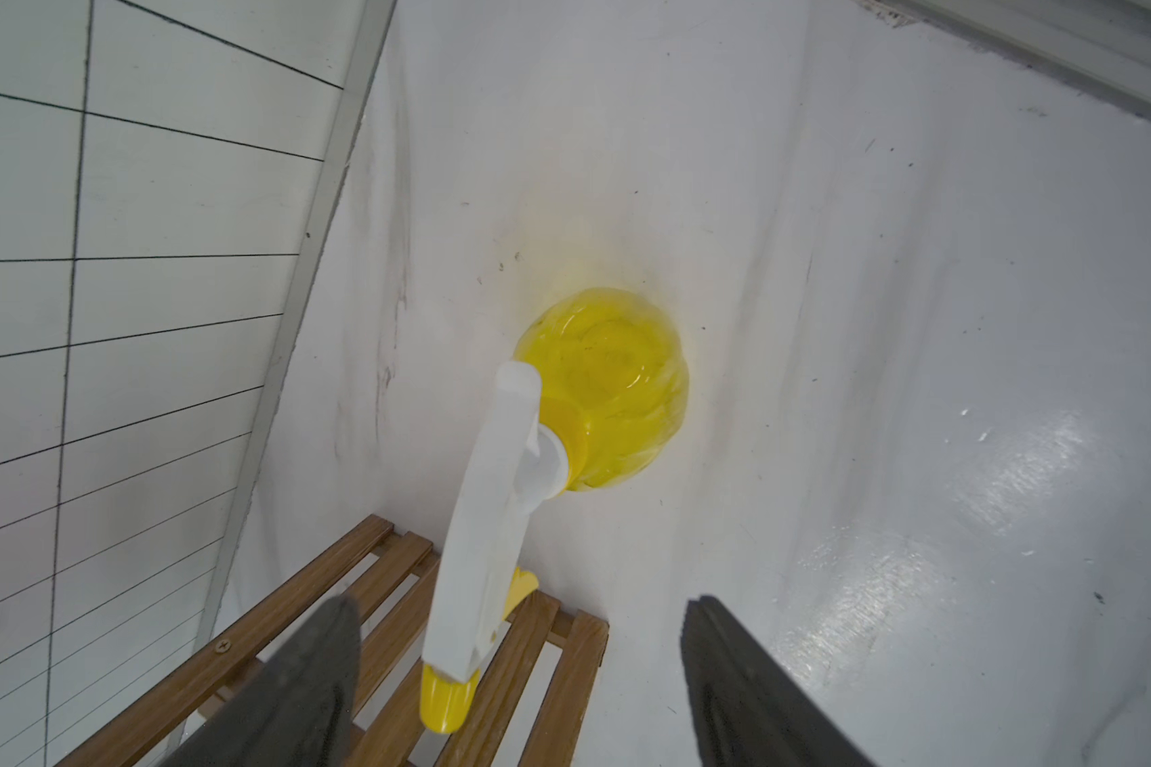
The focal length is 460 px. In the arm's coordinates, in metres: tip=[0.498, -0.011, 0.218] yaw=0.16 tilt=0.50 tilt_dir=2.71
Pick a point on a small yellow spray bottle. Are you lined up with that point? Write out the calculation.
Small yellow spray bottle: at (591, 387)
Where the gripper would land: (625, 453)
Error right in the picture: about -0.013 m
Error up in the picture: about 0.024 m
Picture right, in the arm's axes = (cos(yaw), sin(yaw)) = (cos(0.16), sin(0.16)) = (0.987, 0.159)
Picture up, in the arm's axes = (-sin(yaw), cos(yaw)) = (-0.159, 0.987)
Move = error right * picture right + error up * picture up = -0.013 * (0.987, 0.159) + 0.024 * (-0.159, 0.987) = (-0.017, 0.022) m
Goal = tip + move = (0.498, -0.011) + (-0.017, 0.022) = (0.481, 0.011) m
Length of the move = sqrt((-0.017)^2 + 0.022^2) = 0.028 m
Lined up (within 0.02 m)? 0.028 >= 0.02, so no
